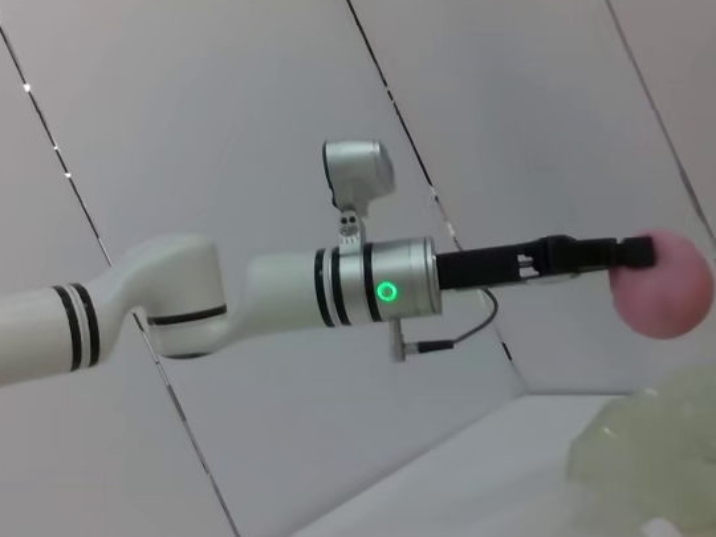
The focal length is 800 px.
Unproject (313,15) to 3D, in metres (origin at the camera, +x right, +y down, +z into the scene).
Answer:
(-0.055, -0.317, 1.007)

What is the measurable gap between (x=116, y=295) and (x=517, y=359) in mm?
614

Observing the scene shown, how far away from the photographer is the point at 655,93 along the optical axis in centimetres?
66.4

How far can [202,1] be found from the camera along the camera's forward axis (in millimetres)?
965

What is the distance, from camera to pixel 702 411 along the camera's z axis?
2.099ft

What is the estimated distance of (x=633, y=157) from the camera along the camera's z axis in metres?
0.71

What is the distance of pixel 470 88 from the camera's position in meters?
0.89

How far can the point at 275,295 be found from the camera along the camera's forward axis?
0.57 meters

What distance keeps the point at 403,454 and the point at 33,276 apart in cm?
47.5

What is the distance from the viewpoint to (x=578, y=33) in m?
0.71

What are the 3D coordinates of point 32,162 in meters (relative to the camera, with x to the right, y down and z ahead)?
(-0.354, -0.116, 0.894)

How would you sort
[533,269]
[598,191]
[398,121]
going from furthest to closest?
[398,121] → [598,191] → [533,269]

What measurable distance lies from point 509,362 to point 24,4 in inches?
28.29

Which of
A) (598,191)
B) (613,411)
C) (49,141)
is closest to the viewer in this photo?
(613,411)

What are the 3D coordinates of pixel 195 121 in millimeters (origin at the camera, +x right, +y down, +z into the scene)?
(-191, -173, 952)

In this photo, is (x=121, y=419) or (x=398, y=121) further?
(x=398, y=121)

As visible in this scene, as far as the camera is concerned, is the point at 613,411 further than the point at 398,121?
No

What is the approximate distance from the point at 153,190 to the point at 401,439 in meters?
0.42

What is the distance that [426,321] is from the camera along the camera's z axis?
1022 millimetres

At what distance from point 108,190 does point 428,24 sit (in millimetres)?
407

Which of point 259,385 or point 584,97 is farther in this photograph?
point 259,385

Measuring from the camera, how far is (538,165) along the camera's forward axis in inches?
32.93

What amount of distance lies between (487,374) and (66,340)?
2.061ft
